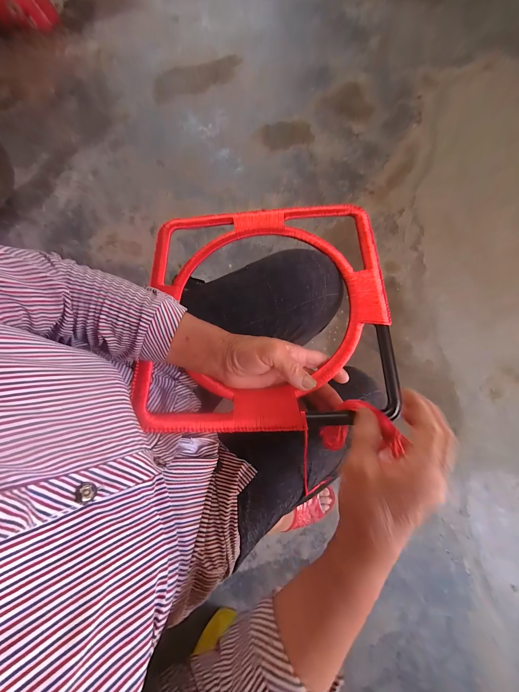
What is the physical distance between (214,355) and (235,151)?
102.2 centimetres

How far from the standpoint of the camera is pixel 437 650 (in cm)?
56.1

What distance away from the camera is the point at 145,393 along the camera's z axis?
1.034 ft

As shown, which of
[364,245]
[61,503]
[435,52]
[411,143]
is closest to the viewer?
[61,503]

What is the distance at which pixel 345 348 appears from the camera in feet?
1.032

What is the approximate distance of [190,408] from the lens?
12.41 inches

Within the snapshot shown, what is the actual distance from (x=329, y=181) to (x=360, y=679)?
1.476m

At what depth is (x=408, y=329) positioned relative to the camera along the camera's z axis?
77.8 cm

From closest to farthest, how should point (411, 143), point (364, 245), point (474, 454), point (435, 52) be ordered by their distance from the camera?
point (364, 245), point (474, 454), point (411, 143), point (435, 52)

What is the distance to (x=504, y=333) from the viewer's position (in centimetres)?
79.7

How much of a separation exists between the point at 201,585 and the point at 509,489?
2.632ft

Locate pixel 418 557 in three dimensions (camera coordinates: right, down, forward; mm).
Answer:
(396, 527, 618)

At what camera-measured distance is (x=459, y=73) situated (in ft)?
3.811

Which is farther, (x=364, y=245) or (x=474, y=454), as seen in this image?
(x=474, y=454)

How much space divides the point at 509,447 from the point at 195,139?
150.6cm

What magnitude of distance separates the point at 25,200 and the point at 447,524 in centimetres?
172.7

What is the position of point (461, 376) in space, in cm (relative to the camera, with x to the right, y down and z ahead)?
(60.3, 9.0, 74.3)

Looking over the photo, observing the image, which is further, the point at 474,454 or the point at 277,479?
the point at 474,454

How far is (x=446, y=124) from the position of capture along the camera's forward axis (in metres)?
0.957

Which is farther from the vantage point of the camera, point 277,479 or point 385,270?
point 385,270

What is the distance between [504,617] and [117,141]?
6.516ft

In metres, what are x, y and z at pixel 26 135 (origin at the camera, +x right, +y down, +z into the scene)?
(-0.949, -0.859, 1.014)

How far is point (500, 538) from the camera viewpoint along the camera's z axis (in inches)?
24.12
